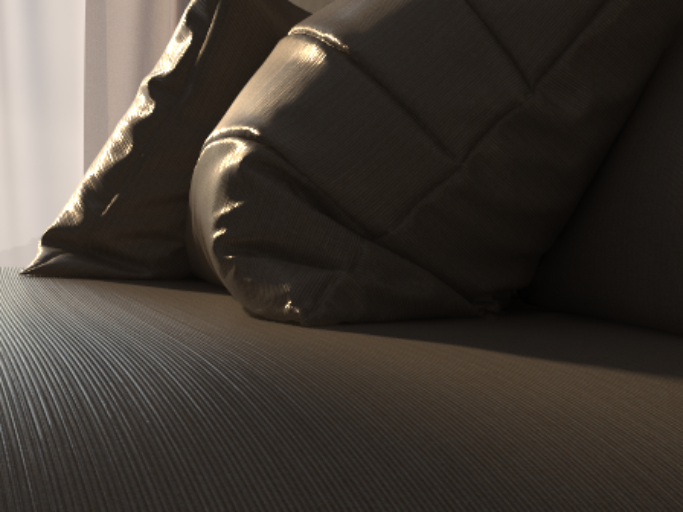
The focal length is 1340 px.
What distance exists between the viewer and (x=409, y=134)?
1.14 metres

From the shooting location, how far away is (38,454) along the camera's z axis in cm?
61

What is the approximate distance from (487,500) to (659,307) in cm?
54

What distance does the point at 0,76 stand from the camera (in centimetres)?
367

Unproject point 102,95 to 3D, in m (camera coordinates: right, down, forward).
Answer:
(-0.67, -0.45, 3.77)

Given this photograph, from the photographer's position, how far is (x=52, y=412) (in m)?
0.67

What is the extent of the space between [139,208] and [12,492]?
1.04 m

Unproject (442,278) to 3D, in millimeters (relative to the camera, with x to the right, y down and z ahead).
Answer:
(88, 19, 1175)

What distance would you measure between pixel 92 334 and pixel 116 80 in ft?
9.68

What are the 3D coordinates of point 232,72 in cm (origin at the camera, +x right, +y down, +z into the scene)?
(-12, -21, 151)

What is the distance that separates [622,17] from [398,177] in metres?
0.23

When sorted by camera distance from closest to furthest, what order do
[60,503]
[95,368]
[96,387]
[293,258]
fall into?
1. [60,503]
2. [96,387]
3. [95,368]
4. [293,258]

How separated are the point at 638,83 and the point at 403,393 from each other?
53cm

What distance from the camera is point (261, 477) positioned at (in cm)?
61

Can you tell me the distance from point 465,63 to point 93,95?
9.07ft

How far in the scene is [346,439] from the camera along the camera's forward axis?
0.66 meters

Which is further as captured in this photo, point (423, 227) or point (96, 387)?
point (423, 227)

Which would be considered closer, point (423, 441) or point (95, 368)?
point (423, 441)

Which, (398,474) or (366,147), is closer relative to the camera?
(398,474)

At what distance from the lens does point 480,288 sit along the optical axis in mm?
1198

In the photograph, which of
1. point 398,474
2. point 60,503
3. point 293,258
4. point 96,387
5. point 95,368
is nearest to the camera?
point 60,503

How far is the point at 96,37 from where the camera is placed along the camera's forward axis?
3.76m

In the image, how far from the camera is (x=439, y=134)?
3.72ft
